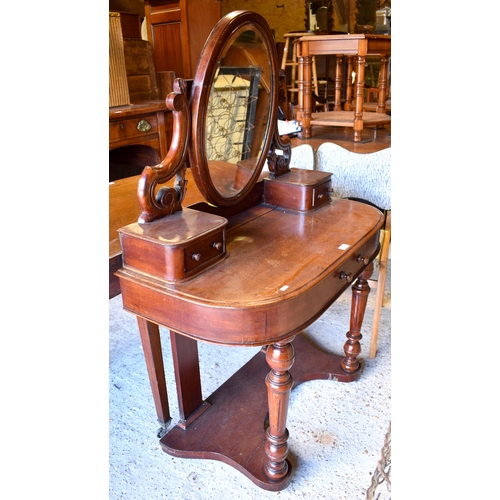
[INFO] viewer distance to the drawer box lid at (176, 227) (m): 1.89
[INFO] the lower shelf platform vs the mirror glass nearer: mirror glass
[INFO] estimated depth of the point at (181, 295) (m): 1.80
